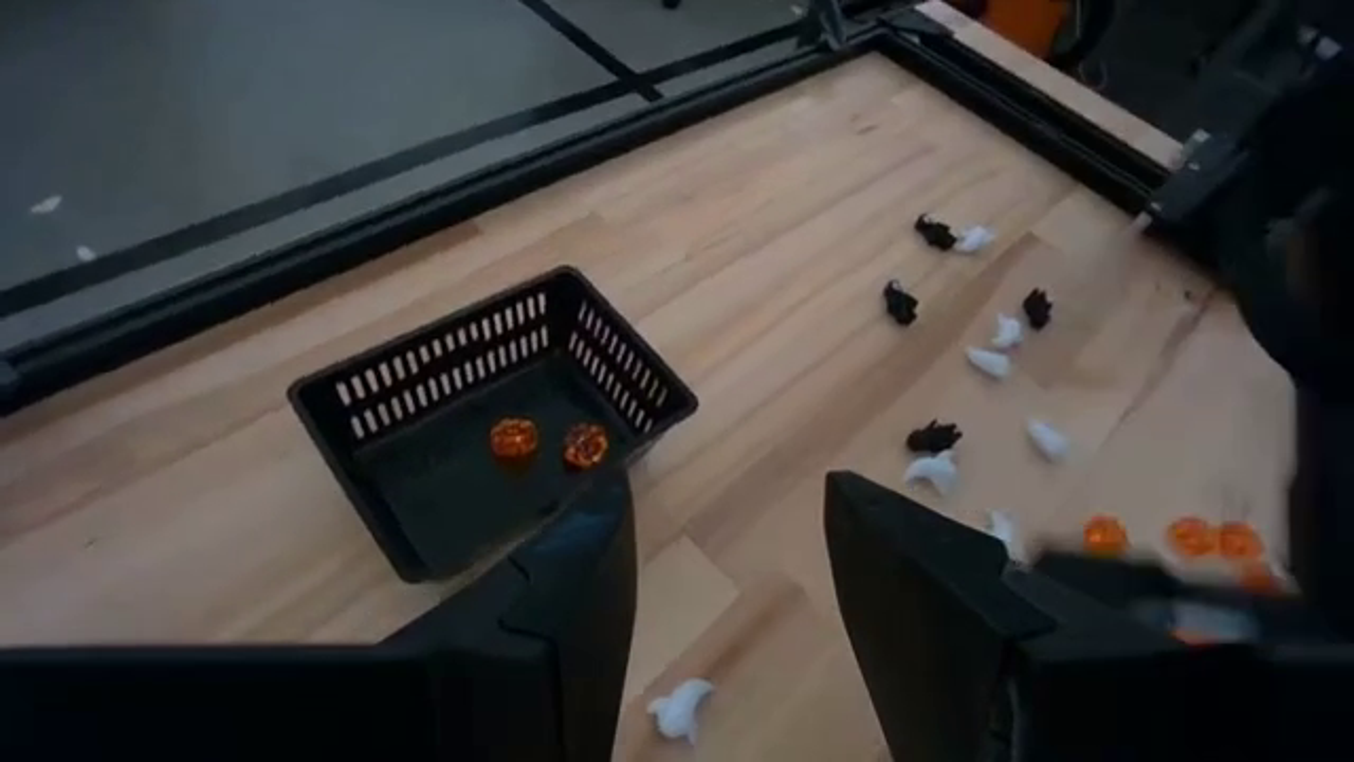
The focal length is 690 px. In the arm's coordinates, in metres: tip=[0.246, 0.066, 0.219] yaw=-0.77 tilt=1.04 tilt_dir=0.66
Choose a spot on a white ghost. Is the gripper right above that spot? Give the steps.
White ghost: pixel (673, 708)
Going straight down, the gripper lands: below the image
Offset right in the image ≈ 0.039 m
Offset up in the image ≈ 0.023 m
Image right, in the arm's axes = (cos(yaw), sin(yaw)) = (cos(-0.77), sin(-0.77)) = (0.718, -0.696)
Image up, in the arm's axes = (-sin(yaw), cos(yaw)) = (0.696, 0.718)
Move = offset right × image right + offset up × image up = 0.039 × (0.718, -0.696) + 0.023 × (0.696, 0.718) = (0.044, -0.011) m
Goal = tip + move = (0.246, 0.066) + (0.044, -0.011) = (0.290, 0.055) m
Length of the move = √(0.044² + (-0.011)²) = 0.045 m
Lined up (within 0.02 m)? 0.045 ≥ 0.02, so no
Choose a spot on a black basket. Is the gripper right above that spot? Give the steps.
Black basket: pixel (538, 356)
Going straight down, the gripper lands: below the image
Offset right in the image ≈ -0.044 m
Offset up in the image ≈ 0.208 m
Image right, in the arm's axes = (cos(yaw), sin(yaw)) = (cos(-0.77), sin(-0.77)) = (0.718, -0.696)
Image up, in the arm's axes = (-sin(yaw), cos(yaw)) = (0.696, 0.718)
Move = offset right × image right + offset up × image up = -0.044 × (0.718, -0.696) + 0.208 × (0.696, 0.718) = (0.113, 0.180) m
Goal = tip + move = (0.246, 0.066) + (0.113, 0.180) = (0.359, 0.246) m
Length of the move = √(0.113² + 0.180²) = 0.213 m
Lined up (within 0.02 m)? 0.213 ≥ 0.02, so no
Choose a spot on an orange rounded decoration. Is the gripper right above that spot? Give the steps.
Orange rounded decoration: pixel (1192, 536)
Going straight down, the gripper lands: below the image
Offset right in the image ≈ 0.359 m
Offset up in the image ≈ 0.135 m
Image right, in the arm's axes = (cos(yaw), sin(yaw)) = (cos(-0.77), sin(-0.77)) = (0.718, -0.696)
Image up, in the arm's axes = (-sin(yaw), cos(yaw)) = (0.696, 0.718)
Move = offset right × image right + offset up × image up = 0.359 × (0.718, -0.696) + 0.135 × (0.696, 0.718) = (0.352, -0.153) m
Goal = tip + move = (0.246, 0.066) + (0.352, -0.153) = (0.598, -0.087) m
Length of the move = √(0.352² + (-0.153)²) = 0.384 m
Lined up (within 0.02 m)? 0.384 ≥ 0.02, so no
